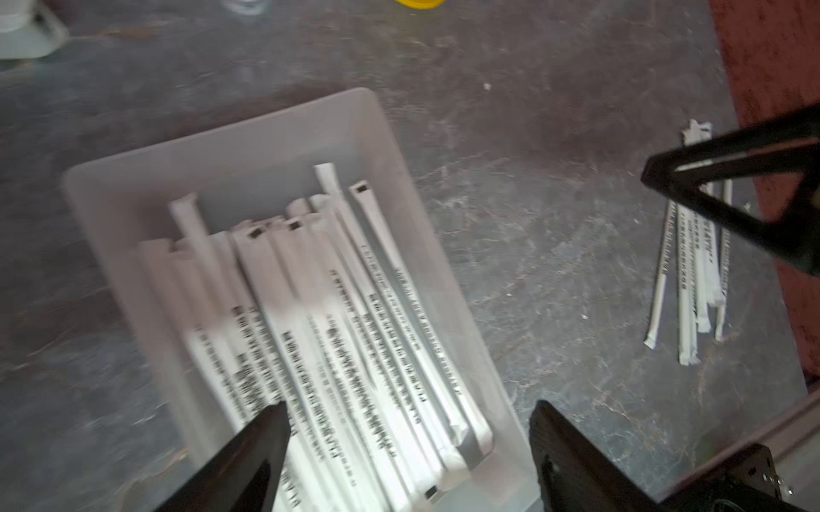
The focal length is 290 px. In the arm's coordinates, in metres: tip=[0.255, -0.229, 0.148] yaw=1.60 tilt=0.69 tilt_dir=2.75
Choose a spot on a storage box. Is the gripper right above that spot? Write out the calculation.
Storage box: at (248, 146)
Going straight down, the gripper lands at: (352, 352)
Error right in the picture ≈ -0.077 m
Error up in the picture ≈ 0.136 m
Picture right, in the arm's axes = (cos(yaw), sin(yaw)) = (cos(1.60), sin(1.60)) = (-0.029, 1.000)
Picture up, in the arm's axes = (-sin(yaw), cos(yaw)) = (-1.000, -0.029)
Move = error right × picture right + error up × picture up = -0.077 × (-0.029, 1.000) + 0.136 × (-1.000, -0.029) = (-0.134, -0.081) m
New position = tip + move = (0.255, -0.229) + (-0.134, -0.081) = (0.121, -0.310) m
Distance to move = √((-0.134)² + (-0.081)²) = 0.157 m
Lined up (within 0.02 m)? 0.157 ≥ 0.02, so no
